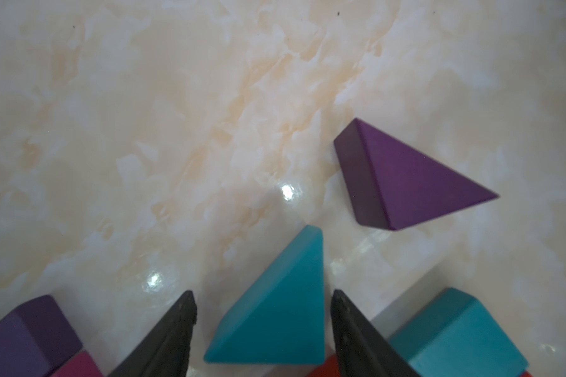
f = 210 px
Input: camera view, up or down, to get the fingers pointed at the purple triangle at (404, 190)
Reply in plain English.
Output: Should be up.
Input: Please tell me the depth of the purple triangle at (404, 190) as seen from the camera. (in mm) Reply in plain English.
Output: Around 76 mm.
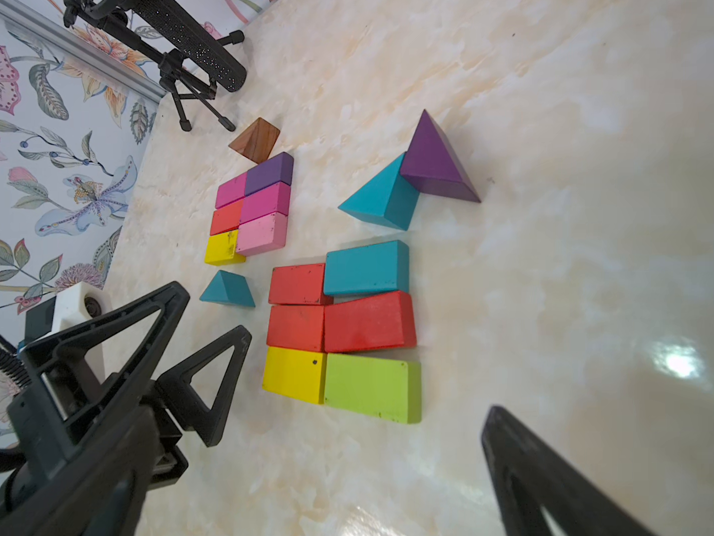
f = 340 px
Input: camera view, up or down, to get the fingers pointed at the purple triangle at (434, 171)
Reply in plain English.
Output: Should be up.
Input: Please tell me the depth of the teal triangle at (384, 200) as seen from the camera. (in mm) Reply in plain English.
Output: Around 206 mm.
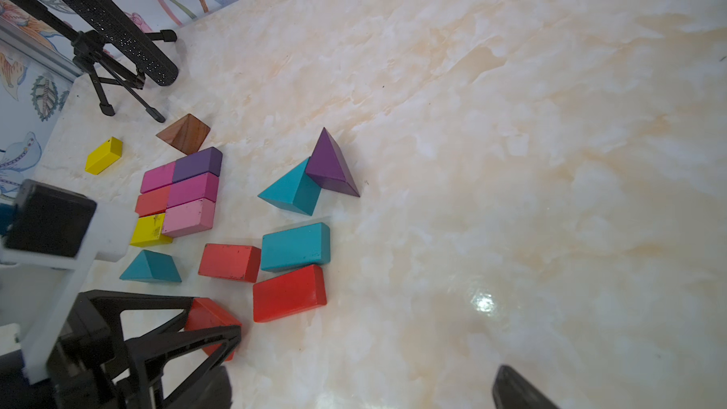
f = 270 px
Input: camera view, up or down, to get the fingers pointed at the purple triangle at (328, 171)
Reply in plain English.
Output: Should be up.
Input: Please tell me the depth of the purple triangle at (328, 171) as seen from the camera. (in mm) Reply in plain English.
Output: Around 215 mm.
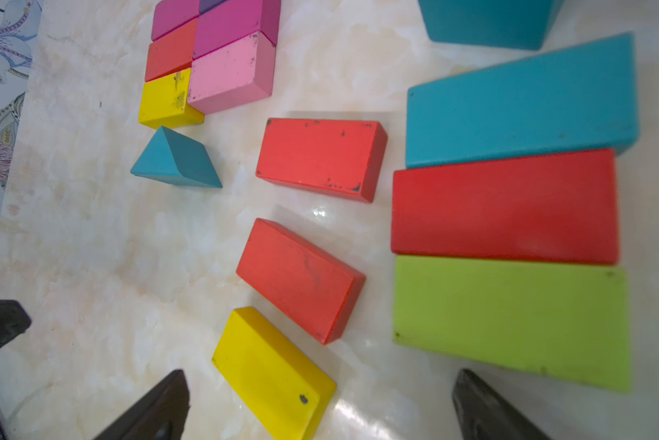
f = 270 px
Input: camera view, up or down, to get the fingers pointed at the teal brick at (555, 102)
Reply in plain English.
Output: Should be up.
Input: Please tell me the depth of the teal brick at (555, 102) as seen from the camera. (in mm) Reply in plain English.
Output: Around 82 mm.
